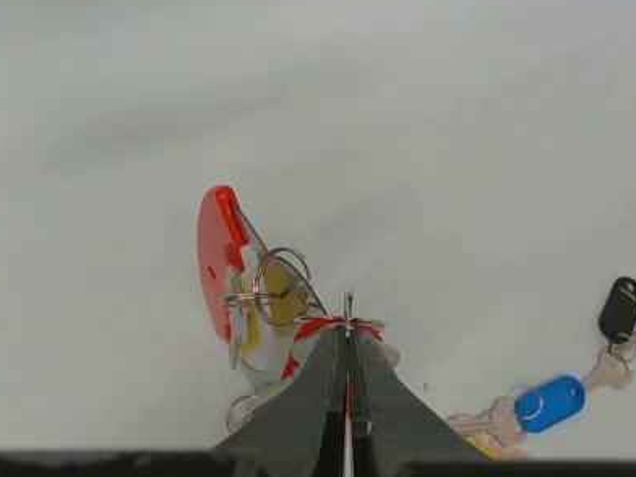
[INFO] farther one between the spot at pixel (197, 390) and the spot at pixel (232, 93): the spot at pixel (232, 93)
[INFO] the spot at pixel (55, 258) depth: 297 millimeters
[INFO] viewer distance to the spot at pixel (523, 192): 389 millimeters
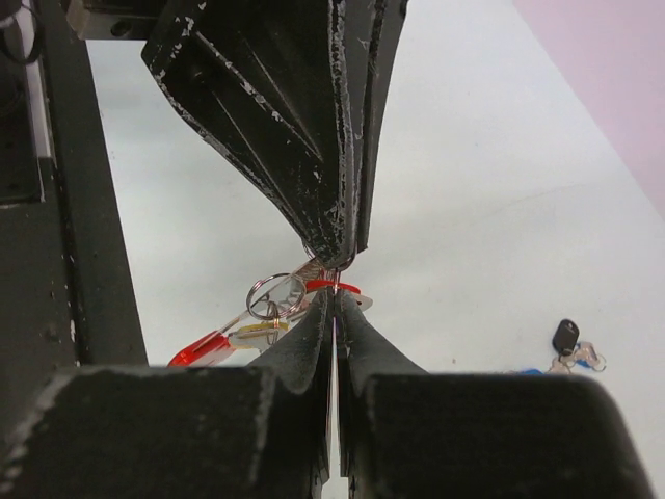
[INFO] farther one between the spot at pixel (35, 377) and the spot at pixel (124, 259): the spot at pixel (124, 259)
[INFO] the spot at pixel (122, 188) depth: 342 millimeters
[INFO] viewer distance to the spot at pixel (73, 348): 278 millimeters
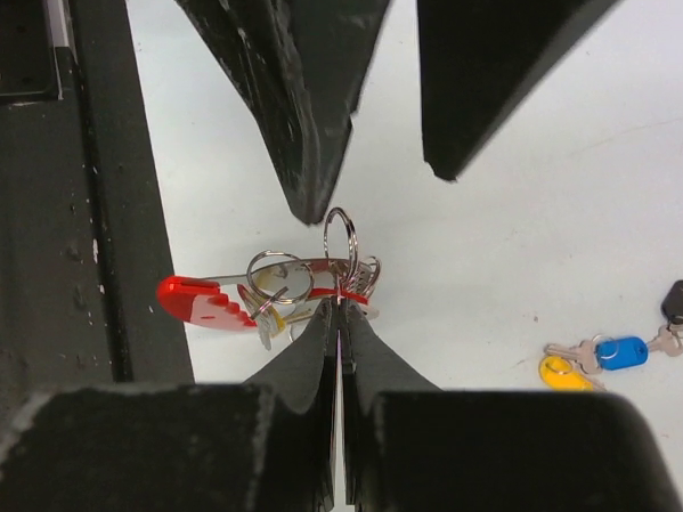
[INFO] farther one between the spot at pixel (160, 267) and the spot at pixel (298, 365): the spot at pixel (160, 267)
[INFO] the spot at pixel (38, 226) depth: 267 millimeters
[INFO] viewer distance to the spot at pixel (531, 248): 355 millimeters
